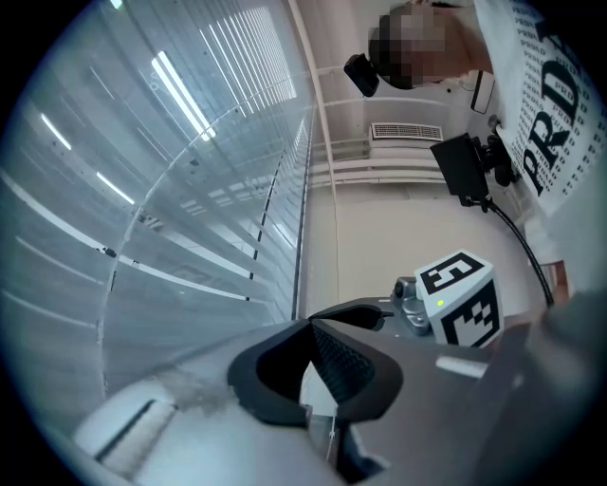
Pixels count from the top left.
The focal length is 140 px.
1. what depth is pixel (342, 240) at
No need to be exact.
Its depth is about 1.75 metres.
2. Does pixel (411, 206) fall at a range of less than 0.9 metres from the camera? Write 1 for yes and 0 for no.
0
